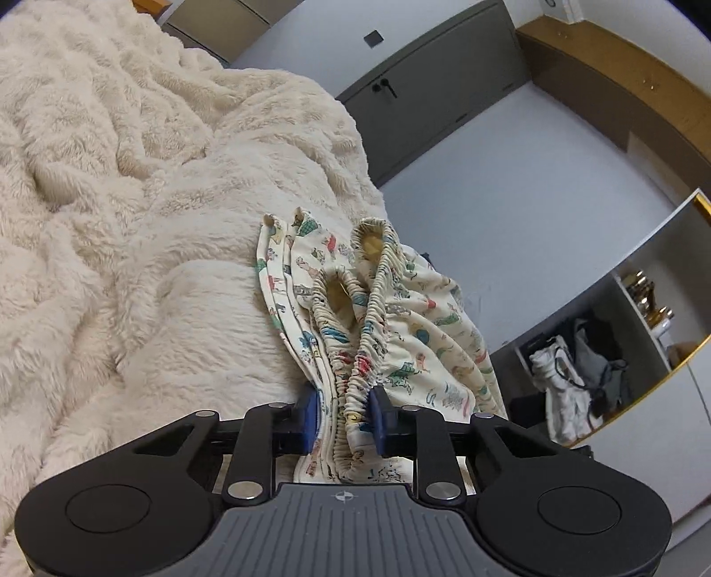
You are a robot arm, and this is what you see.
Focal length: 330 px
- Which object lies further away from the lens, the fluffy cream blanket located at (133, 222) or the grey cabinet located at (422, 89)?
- The grey cabinet
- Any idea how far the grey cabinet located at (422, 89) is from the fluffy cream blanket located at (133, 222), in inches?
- 88.8 in
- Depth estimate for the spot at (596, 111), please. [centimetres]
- 139.9 cm
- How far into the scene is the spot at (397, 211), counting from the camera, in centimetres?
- 236.6 cm
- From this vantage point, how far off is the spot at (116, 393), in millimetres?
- 165 mm
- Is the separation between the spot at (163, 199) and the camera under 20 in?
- Yes
